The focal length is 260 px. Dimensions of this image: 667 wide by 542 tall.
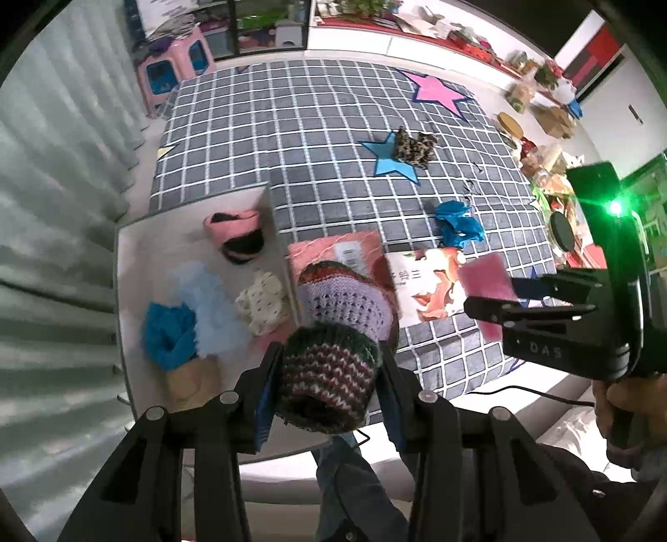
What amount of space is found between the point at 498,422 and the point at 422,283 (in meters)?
0.252

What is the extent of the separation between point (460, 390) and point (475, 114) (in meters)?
0.678

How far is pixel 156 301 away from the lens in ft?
1.002

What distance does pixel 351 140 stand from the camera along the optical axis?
0.415 m

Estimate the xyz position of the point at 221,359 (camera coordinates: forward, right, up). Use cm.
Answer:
(29.8, -13.6, -9.7)

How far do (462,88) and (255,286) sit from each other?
0.794 meters

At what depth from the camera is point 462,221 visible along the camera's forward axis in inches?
14.08

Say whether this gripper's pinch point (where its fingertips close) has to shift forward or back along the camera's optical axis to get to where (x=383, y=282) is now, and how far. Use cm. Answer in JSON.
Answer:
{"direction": "forward", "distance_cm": 7.4}

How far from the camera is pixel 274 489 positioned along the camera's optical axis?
708 millimetres

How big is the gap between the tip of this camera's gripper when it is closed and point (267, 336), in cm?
19.1

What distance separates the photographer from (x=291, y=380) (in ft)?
0.290

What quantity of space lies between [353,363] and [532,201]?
64.5cm

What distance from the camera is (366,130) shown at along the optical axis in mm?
426

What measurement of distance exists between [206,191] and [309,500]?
103.5 cm

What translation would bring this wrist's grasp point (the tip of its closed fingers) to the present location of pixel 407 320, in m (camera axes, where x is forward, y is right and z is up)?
(0.160, 0.095, -0.009)

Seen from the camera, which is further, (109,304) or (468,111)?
(109,304)

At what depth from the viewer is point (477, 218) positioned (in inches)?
16.20

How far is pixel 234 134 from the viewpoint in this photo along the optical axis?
15.30 inches

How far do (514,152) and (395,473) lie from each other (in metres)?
1.283

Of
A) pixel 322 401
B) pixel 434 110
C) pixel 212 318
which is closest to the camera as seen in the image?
pixel 322 401

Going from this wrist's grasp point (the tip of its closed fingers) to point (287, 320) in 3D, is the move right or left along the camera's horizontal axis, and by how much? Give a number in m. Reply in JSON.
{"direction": "left", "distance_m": 0.049}

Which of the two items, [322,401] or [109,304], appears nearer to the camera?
[322,401]

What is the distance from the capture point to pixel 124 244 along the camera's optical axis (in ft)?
0.808

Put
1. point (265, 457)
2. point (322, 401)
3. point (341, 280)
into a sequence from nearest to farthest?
point (322, 401) < point (341, 280) < point (265, 457)

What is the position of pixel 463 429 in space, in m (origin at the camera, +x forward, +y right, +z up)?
(0.063, 0.043, -0.046)

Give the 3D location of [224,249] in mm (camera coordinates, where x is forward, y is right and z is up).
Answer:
(307, -132, 43)
